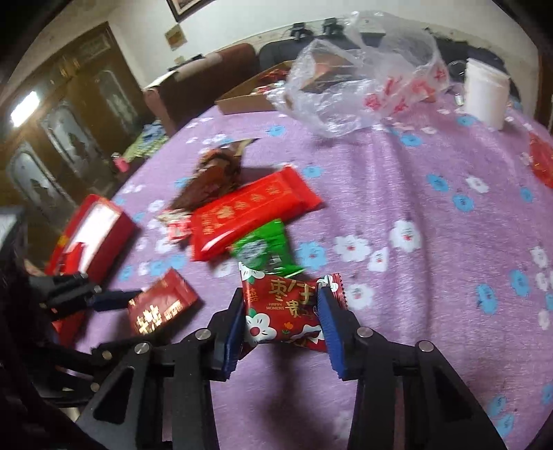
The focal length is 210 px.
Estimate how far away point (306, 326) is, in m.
0.102
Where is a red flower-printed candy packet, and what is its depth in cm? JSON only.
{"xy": [287, 312], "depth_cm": 10.2}
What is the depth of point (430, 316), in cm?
9.8
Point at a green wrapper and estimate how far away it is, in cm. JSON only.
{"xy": [264, 246], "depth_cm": 14.7}
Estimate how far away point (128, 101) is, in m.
1.897
